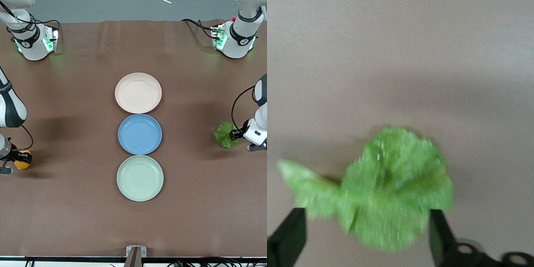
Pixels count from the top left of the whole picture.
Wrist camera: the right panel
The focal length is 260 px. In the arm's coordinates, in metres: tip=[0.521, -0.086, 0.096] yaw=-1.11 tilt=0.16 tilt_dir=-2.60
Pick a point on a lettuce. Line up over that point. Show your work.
Lettuce: pixel (384, 190)
Where the gripper would land: (371, 172)
Error right in the picture ≈ 0.013 m
Error up in the picture ≈ -0.021 m
Picture right, in the arm's axes = (cos(yaw), sin(yaw)) = (cos(-1.11), sin(-1.11)) = (0.445, -0.896)
Picture up, in the arm's axes = (-sin(yaw), cos(yaw)) = (0.896, 0.445)
Move = error right × picture right + error up × picture up = 0.013 × (0.445, -0.896) + (-0.021) × (0.896, 0.445) = (-0.013, -0.021) m
New position = tip + move = (0.521, -0.086) + (-0.013, -0.021) = (0.508, -0.107) m
Length of the move = √((-0.013)² + (-0.021)²) = 0.025 m
Lined up before the move (within 0.02 m)? 0.025 ≥ 0.02, so no
